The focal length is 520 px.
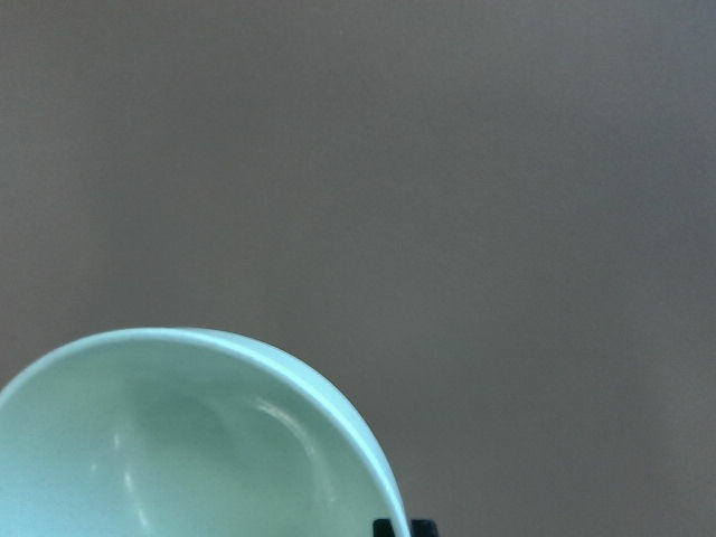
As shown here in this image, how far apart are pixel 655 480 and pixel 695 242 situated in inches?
3.56

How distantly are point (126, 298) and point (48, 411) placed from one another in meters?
0.077

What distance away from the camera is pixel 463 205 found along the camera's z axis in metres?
0.208

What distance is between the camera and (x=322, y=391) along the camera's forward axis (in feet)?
0.673

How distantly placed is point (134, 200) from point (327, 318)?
0.110 metres

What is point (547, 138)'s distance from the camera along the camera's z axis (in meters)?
0.199

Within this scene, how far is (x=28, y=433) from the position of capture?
0.588 ft

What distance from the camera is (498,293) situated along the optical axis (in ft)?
0.676

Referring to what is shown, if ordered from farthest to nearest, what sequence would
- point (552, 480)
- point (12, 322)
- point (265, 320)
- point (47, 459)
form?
1. point (12, 322)
2. point (265, 320)
3. point (552, 480)
4. point (47, 459)

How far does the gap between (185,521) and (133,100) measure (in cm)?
18.7

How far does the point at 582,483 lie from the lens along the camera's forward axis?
0.201 m

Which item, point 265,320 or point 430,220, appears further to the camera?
point 265,320

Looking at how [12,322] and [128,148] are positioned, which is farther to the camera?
[12,322]

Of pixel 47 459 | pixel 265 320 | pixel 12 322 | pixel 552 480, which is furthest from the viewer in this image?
pixel 12 322

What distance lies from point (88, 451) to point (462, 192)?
17.1cm

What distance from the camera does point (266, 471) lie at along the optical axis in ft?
0.649

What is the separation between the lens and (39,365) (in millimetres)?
178

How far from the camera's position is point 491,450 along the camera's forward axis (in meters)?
0.209

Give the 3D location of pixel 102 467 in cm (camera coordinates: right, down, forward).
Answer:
(-9.4, 7.4, 19.0)

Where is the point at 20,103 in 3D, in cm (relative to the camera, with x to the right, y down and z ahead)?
(-17.2, -8.3, 26.1)

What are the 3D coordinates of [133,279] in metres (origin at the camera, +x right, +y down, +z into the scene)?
(-0.108, 0.006, 0.249)

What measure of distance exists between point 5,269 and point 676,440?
0.318m

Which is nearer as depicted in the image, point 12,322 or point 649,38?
point 649,38
